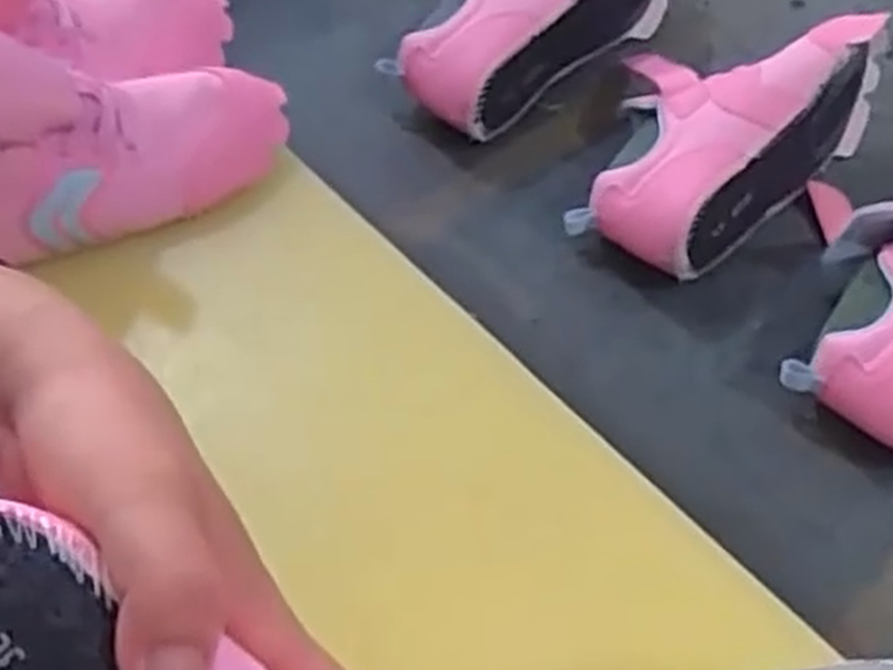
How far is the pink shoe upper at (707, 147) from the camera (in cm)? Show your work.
Edges: (570, 233), (888, 14)
Real size ≈ 25.0 cm
Size in pixels = √((888 − 570)² + (233 − 14)²) = 386 px
Focal length ≈ 1040 px
Depth = focal length × real size ÷ size in pixels = 1040 × 25.0 ÷ 386 = 67.4 cm
